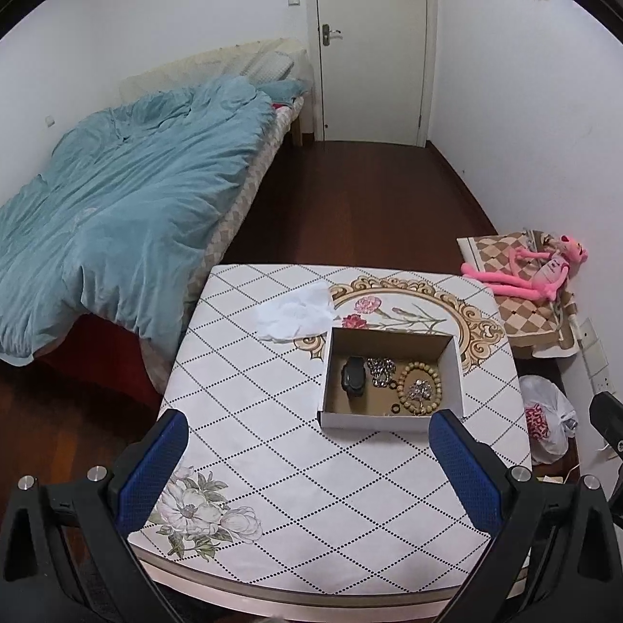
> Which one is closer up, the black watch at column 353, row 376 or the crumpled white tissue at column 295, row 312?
black watch
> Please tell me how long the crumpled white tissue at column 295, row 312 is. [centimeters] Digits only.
13.4
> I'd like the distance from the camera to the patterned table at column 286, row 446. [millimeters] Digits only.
361
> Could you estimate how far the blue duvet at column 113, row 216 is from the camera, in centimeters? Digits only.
42.3
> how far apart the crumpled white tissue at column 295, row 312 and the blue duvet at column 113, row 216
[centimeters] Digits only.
38.2
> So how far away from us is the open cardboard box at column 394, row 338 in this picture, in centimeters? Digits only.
38.6
